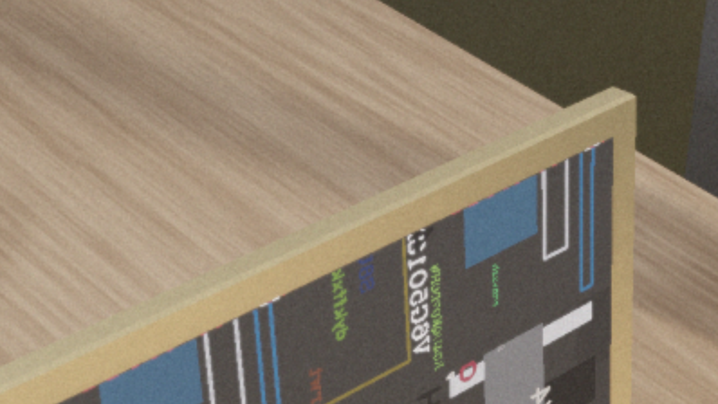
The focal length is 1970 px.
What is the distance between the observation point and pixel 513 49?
2.489 metres

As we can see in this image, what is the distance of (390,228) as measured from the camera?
448 mm

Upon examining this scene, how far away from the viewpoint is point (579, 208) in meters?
0.492

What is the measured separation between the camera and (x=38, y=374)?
393 millimetres

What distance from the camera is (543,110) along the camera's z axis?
91.9 centimetres

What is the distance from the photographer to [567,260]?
0.496 m
